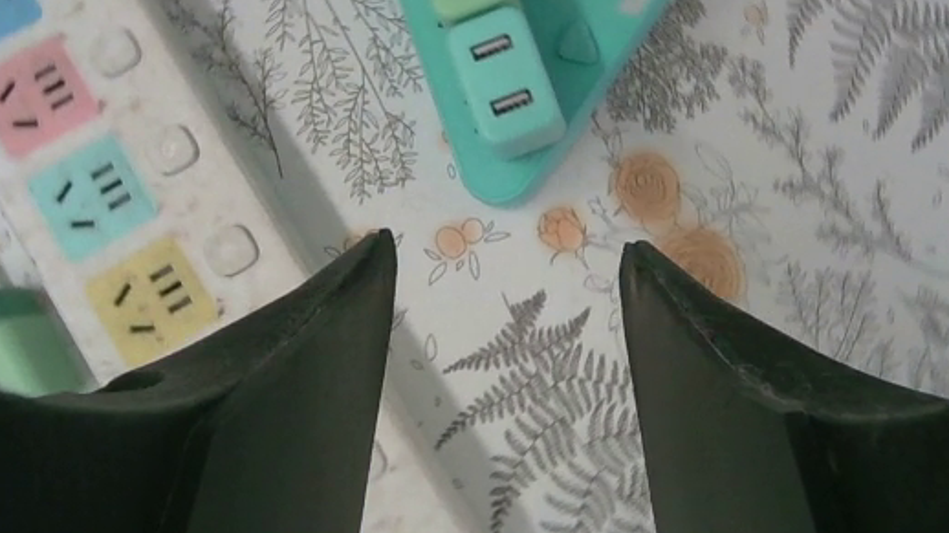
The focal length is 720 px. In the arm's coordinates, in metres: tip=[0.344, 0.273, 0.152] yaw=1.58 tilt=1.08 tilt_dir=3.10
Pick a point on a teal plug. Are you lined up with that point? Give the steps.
Teal plug: at (0, 339)
Spot straight below the gripper: (481, 281)
Gap right in the image ≈ -0.163 m
Gap up in the image ≈ -0.021 m
Image right, in the arm's axes = (cos(yaw), sin(yaw)) = (cos(1.58), sin(1.58)) = (-0.009, 1.000)
Image up, in the arm's axes = (-sin(yaw), cos(yaw)) = (-1.000, -0.009)
Move = gap right × image right + gap up × image up = -0.163 × (-0.009, 1.000) + (-0.021) × (-1.000, -0.009) = (0.022, -0.163) m
Goal = tip + move = (0.344, 0.273) + (0.022, -0.163) = (0.366, 0.110) m
Distance to move = √(0.022² + (-0.163)²) = 0.164 m
Lined up (within 0.02 m)? 0.164 ≥ 0.02, so no
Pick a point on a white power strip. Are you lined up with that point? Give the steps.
White power strip: at (151, 229)
Spot straight below the gripper: (481, 281)
Gap right in the image ≈ -0.115 m
Gap up in the image ≈ 0.015 m
Image right, in the arm's axes = (cos(yaw), sin(yaw)) = (cos(1.58), sin(1.58)) = (-0.009, 1.000)
Image up, in the arm's axes = (-sin(yaw), cos(yaw)) = (-1.000, -0.009)
Move = gap right × image right + gap up × image up = -0.115 × (-0.009, 1.000) + 0.015 × (-1.000, -0.009) = (-0.014, -0.115) m
Goal = tip + move = (0.344, 0.273) + (-0.014, -0.115) = (0.330, 0.158) m
Distance to move = √((-0.014)² + (-0.115)²) = 0.116 m
Lined up (within 0.02 m)? 0.116 ≥ 0.02, so no
